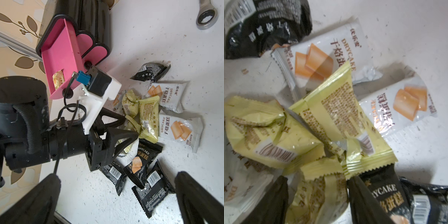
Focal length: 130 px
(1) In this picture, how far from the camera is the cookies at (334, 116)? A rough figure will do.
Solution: As far as I can tell, the cookies at (334, 116) are 9 centimeters from the camera.
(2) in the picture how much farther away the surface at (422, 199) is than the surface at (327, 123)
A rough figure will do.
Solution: In this image, the surface at (422, 199) is behind the surface at (327, 123) by roughly 3 centimeters.
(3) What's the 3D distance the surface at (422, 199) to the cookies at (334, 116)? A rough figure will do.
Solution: Measured point to point, the surface at (422, 199) and the cookies at (334, 116) are 11 centimeters apart.
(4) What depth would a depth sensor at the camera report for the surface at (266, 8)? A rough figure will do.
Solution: In this image, the depth of the surface at (266, 8) is roughly 8 centimeters.
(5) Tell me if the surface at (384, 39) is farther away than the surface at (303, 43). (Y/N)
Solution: Y
